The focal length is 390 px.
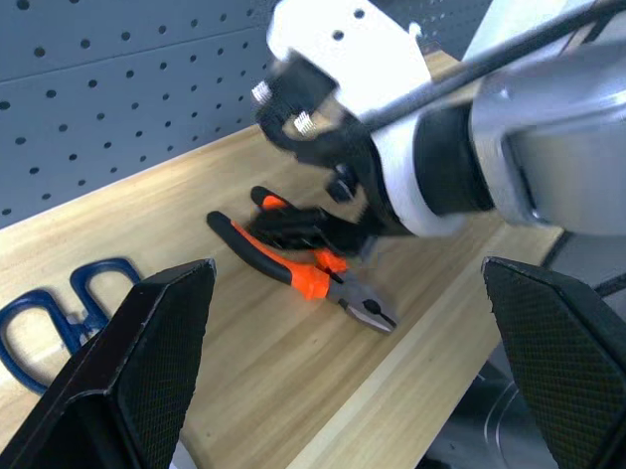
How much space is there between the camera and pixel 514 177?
0.462ft

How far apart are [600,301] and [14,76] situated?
0.294m

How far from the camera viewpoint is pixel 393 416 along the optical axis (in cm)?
25.5

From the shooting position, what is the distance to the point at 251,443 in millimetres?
227

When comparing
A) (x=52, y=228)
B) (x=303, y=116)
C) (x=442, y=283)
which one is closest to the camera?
(x=303, y=116)

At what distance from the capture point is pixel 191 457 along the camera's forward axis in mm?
214

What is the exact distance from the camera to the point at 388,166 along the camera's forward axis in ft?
0.537

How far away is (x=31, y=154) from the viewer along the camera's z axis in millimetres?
261

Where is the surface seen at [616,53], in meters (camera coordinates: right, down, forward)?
(0.094, -0.057, 0.121)

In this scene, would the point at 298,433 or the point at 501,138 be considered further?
the point at 298,433

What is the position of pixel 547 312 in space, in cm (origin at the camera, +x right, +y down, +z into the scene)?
(4.6, 1.5, 7.7)

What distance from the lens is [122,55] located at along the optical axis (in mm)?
265

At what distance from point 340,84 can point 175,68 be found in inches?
7.89

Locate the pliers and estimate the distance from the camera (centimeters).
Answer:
[304,266], 27.4 centimeters

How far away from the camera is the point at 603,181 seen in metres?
0.125

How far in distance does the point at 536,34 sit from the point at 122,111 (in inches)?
10.60

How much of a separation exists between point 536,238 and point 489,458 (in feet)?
0.686

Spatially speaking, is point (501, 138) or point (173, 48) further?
point (173, 48)
